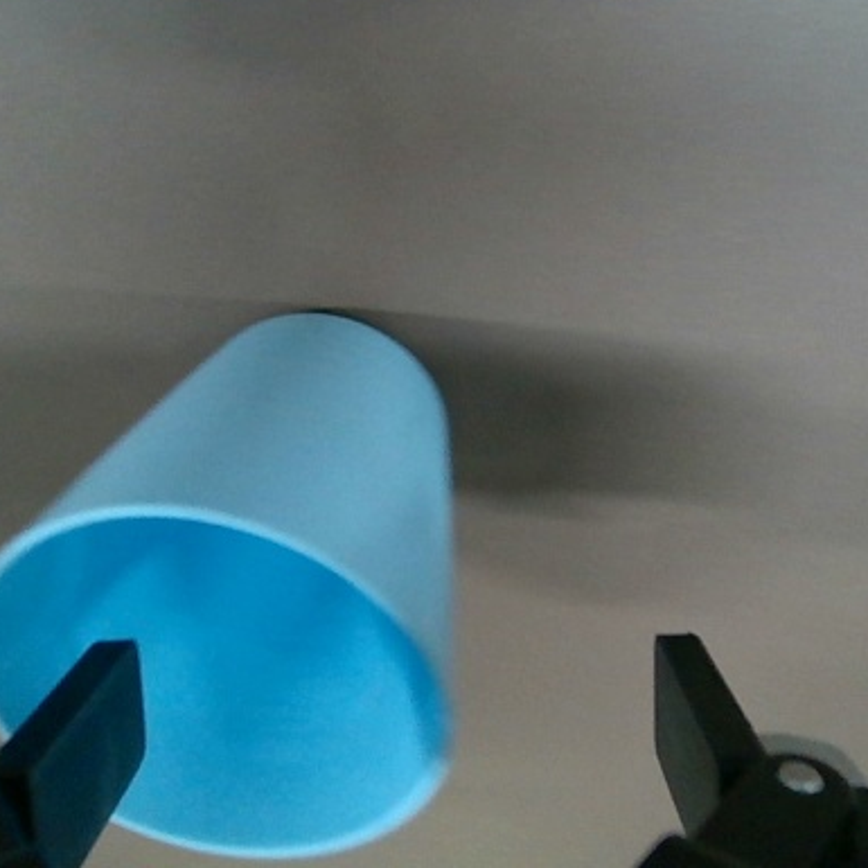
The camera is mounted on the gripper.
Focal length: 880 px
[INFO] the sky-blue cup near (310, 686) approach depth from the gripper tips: 1 centimetre
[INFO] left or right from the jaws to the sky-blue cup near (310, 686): Left
